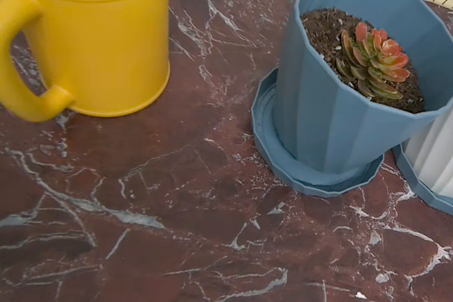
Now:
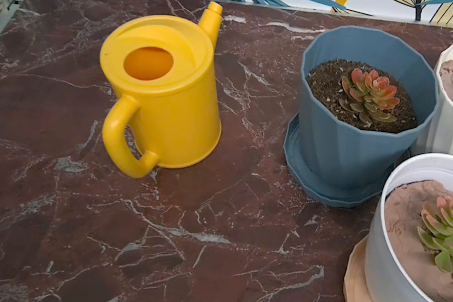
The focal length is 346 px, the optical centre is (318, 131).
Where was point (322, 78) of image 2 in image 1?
[315, 28]
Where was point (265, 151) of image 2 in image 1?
[225, 112]
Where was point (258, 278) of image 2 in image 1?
[199, 279]
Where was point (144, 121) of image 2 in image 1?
[49, 37]
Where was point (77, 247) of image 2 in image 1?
out of view
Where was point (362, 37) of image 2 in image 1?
out of view
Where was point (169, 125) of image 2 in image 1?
[90, 51]
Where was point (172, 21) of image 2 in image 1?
out of view
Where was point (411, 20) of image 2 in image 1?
out of view
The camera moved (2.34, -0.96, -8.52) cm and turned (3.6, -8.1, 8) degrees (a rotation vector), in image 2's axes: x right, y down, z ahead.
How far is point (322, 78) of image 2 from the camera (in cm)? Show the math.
In image 1: (315, 28)
Lens distortion: small, but non-square pixels can throw off triangulation
Depth ~ 36.6 cm
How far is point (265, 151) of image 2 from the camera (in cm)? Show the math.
In image 1: (225, 112)
Lens distortion: small
Without the rotation = (225, 112) rotated by (-3.6, 8.1, -8) degrees = (276, 143)
Disparity in x = 276 - 265 = 11 px
Pixels from centre = 276 - 318 = -42 px
Depth = (focal length * move right - pixels from centre * move ahead) / disparity = (346 * 2.34 - (-42) * (-8.52)) / 11 = (809.64 - 357.84) / 11 = 451.8 / 11 = 41.1 cm
